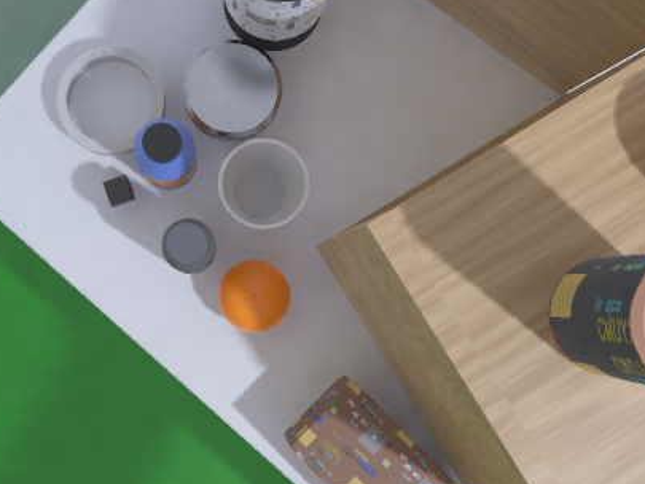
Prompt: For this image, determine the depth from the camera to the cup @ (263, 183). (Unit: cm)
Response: 88.2 cm

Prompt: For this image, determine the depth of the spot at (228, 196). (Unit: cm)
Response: 83.0 cm

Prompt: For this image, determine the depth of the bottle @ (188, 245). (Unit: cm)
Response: 75.1 cm

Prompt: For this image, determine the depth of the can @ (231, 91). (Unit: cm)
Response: 85.1 cm

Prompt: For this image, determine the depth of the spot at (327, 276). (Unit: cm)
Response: 88.8 cm

